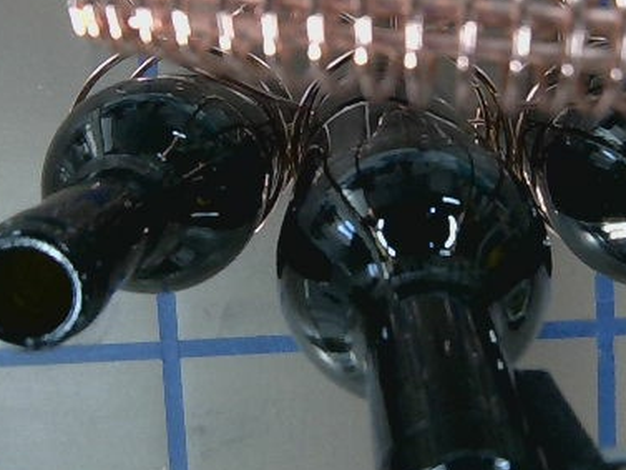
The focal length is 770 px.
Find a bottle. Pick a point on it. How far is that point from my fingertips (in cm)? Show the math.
Where the fingertips would meet: at (437, 416), depth ≈ 16.0 cm
Bottle: at (163, 165), depth ≈ 22.0 cm
Forward = object depth - fingertip depth = 22.0 - 16.0 = 6.0 cm
Right of the fingertips ≈ -7.4 cm
Down from the fingertips ≈ -4.9 cm
Total distance = sqrt(forward^2 + right^2 + down^2) = sqrt(6.0^2 + (-7.4)^2 + (-4.9)^2) = 10.7 cm
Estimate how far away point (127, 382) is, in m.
0.419
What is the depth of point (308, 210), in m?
0.198
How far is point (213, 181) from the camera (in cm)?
23.5
